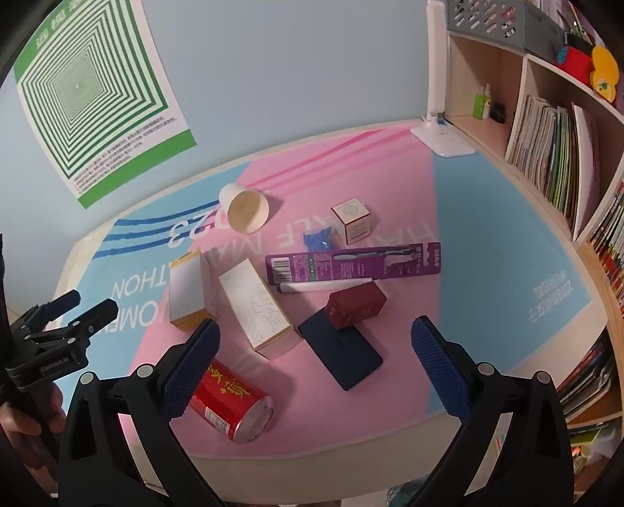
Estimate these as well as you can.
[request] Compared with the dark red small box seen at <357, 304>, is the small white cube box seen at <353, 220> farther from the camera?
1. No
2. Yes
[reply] 2. Yes
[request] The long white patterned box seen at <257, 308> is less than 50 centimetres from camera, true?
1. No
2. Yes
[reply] 2. Yes
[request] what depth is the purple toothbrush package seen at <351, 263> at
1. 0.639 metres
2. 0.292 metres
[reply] 2. 0.292 metres
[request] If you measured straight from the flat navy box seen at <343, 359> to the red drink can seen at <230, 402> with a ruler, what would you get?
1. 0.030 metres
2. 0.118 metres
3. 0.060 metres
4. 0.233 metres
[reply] 2. 0.118 metres
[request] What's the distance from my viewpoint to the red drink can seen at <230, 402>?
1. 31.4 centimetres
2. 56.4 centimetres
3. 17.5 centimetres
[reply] 3. 17.5 centimetres
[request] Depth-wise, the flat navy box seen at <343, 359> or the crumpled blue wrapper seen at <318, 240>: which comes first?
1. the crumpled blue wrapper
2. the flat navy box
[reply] 2. the flat navy box
